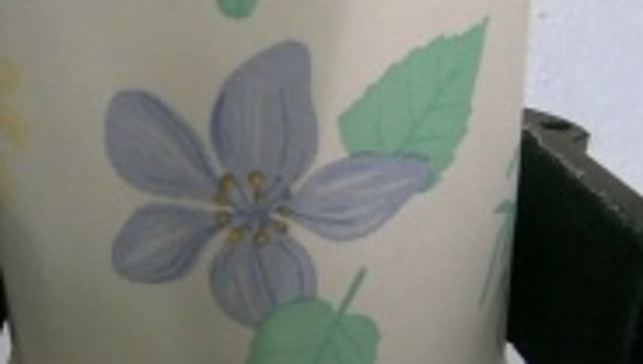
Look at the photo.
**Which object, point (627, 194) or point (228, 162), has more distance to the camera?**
Point (627, 194).

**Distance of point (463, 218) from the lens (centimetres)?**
8.4 cm.

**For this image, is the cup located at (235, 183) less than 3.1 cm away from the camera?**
Nope.

